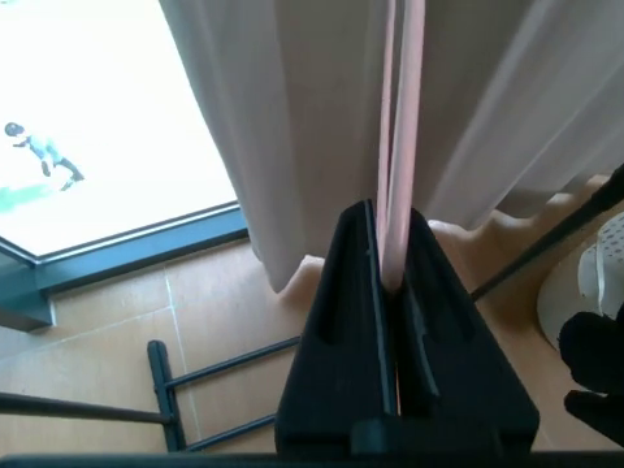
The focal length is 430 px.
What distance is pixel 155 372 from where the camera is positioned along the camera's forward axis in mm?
1084

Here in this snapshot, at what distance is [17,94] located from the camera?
698 millimetres

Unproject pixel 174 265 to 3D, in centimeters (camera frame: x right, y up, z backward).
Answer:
(-37.8, -8.8, -121.8)

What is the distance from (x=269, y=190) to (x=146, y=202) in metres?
0.498

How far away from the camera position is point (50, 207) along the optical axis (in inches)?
39.13

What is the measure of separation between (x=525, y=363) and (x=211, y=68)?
1.117m

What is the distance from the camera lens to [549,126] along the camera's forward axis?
2.700 feet

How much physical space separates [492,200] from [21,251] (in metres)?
1.200

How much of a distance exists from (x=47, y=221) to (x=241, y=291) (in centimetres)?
48.8

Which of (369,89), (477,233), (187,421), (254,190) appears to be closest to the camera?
(369,89)

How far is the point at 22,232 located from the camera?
104.9cm

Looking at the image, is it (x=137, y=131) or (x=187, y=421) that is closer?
(x=137, y=131)

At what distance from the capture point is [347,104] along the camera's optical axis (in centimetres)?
60.6

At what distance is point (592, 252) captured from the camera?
0.920 metres

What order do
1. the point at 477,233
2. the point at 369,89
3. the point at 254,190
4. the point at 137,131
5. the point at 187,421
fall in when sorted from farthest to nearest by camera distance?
the point at 477,233
the point at 187,421
the point at 137,131
the point at 254,190
the point at 369,89

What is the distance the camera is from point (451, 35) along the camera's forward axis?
56.1 centimetres

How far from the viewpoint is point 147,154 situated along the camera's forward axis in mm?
923

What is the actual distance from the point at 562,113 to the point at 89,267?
1172 millimetres

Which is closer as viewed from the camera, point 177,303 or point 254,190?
point 254,190

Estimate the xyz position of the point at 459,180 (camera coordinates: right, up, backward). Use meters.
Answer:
(0.375, 0.138, -1.050)

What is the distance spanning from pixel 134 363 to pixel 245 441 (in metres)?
0.344

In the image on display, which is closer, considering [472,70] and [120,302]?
[472,70]

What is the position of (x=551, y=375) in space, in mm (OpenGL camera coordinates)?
(672, -396, -1130)
